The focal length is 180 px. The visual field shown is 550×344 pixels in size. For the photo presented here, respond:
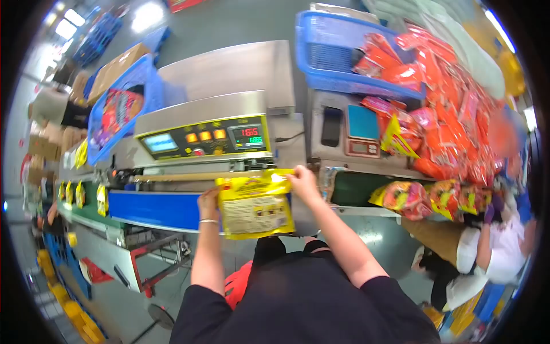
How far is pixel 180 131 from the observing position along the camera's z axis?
0.386 m

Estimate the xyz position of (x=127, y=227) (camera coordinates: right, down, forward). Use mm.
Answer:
(-910, 332, 775)

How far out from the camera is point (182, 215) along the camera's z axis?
0.908 metres

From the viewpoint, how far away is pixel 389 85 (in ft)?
1.777

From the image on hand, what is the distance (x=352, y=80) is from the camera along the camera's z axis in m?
0.563

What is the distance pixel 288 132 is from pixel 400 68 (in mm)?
609

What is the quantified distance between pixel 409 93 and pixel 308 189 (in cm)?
63.3

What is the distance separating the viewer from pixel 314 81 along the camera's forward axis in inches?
23.86

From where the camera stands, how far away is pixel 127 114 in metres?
0.561

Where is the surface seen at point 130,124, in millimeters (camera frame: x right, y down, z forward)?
(-587, -203, 523)

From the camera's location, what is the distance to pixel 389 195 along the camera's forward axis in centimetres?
50.5

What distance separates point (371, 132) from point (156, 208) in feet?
3.952

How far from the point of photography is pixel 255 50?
1037 mm

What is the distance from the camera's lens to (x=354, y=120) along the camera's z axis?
0.666 m

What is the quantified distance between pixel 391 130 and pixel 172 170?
0.776 metres

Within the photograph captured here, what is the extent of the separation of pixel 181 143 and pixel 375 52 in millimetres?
845

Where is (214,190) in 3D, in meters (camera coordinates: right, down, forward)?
(-0.192, 0.054, 0.546)
